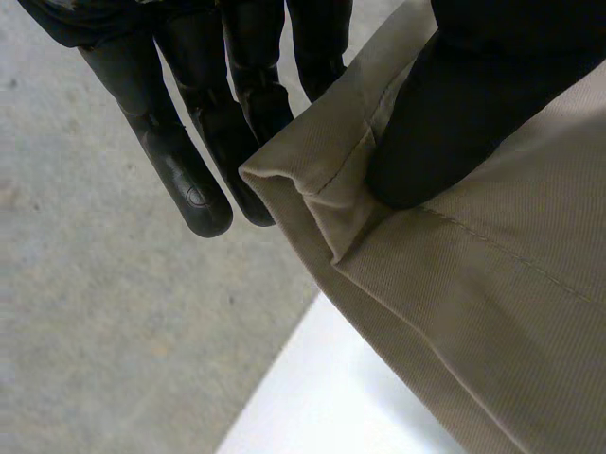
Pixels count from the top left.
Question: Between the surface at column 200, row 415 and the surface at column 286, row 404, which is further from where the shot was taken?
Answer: the surface at column 200, row 415

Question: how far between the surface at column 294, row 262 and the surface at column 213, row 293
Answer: 12.3 cm

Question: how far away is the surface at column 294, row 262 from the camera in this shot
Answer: 54.6 cm

